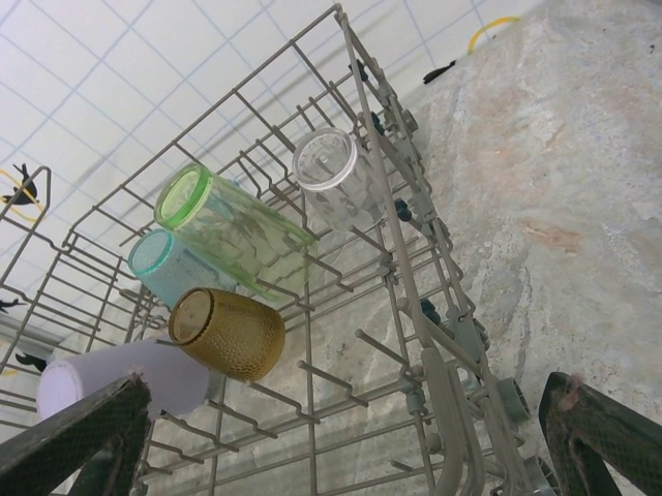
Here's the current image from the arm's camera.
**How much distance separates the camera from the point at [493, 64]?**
The depth is 472 millimeters.

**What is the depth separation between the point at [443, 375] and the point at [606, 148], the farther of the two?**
The point at [606, 148] is 184 millimeters farther back.

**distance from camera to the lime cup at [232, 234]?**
About 339 millimeters from the camera.

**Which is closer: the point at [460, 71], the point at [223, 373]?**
the point at [223, 373]

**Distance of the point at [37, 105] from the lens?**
Roughly 546 millimeters.

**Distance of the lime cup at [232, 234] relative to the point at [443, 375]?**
About 240 millimeters.

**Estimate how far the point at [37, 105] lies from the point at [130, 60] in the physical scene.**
I'd say 153 millimeters.

